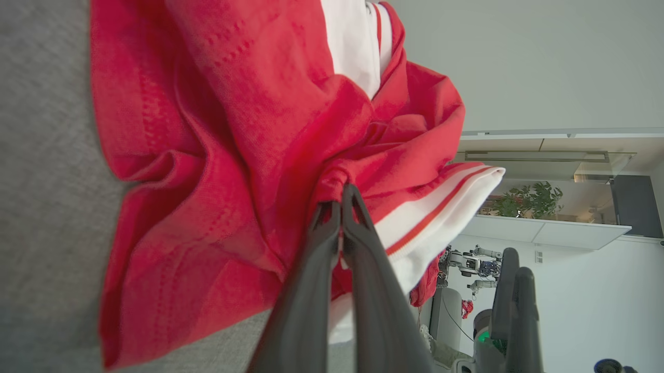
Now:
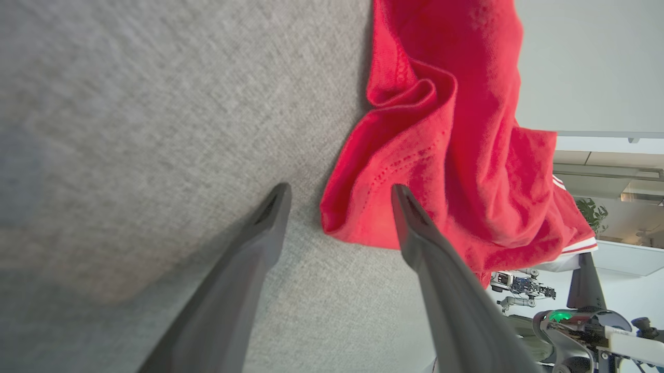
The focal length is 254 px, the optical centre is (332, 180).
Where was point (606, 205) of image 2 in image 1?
[561, 186]
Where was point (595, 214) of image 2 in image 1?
[552, 195]
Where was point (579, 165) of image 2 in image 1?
[534, 151]
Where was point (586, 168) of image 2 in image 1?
[541, 154]
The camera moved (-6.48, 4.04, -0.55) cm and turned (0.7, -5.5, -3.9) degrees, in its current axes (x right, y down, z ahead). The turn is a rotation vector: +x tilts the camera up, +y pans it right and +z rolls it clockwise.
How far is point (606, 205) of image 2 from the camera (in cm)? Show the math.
Same point in image 1: (561, 186)
Lens distortion: too large to triangulate
Depth by eye ≈ 320.7 cm
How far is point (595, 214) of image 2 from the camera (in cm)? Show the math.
Same point in image 1: (552, 195)
Lens distortion: too large to triangulate
Depth by eye ≈ 333.2 cm
